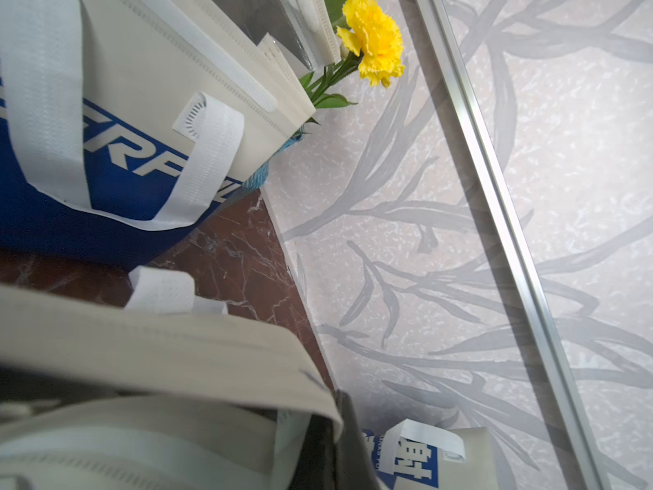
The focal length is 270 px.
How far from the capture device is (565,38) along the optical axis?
36.4cm

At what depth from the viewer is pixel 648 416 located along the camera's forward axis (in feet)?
1.289

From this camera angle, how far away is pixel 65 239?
23.5cm

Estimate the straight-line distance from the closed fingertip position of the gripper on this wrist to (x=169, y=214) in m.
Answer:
0.178

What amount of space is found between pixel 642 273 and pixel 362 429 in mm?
548

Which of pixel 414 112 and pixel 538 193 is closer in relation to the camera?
pixel 538 193

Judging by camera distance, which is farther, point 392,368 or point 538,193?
point 392,368

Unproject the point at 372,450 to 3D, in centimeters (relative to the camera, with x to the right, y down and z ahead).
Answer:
(7.6, 31.4, 44.7)

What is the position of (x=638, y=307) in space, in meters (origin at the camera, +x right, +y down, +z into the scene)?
(0.440, 0.082, 0.378)

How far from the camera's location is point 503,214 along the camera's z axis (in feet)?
1.315

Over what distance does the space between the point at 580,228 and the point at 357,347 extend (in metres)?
0.422

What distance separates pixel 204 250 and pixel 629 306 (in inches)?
24.20

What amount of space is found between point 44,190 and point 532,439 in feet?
2.283

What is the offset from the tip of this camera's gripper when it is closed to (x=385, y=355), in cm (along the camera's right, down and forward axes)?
(11.9, 15.8, 46.1)

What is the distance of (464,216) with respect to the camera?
45.3cm

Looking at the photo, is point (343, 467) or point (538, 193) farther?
point (538, 193)

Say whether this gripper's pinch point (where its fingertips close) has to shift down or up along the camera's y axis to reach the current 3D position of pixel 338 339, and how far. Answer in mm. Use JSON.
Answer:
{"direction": "down", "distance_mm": 140}

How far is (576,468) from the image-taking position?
44.4 cm

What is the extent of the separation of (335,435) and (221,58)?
0.180 m

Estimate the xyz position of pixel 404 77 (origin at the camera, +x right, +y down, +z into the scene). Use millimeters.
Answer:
(130, -259, 456)

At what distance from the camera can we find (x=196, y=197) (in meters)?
0.195

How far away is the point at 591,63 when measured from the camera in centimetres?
35.7

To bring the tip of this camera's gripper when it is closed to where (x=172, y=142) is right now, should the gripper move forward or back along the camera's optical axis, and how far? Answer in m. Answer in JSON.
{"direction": "forward", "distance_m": 0.090}

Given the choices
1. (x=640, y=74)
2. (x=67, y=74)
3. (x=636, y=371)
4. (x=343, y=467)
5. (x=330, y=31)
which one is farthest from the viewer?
(x=636, y=371)

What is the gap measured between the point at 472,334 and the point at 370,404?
0.860 ft

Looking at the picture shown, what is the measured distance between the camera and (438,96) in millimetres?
440

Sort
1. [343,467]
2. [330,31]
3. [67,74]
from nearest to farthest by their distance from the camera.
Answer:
[343,467], [67,74], [330,31]
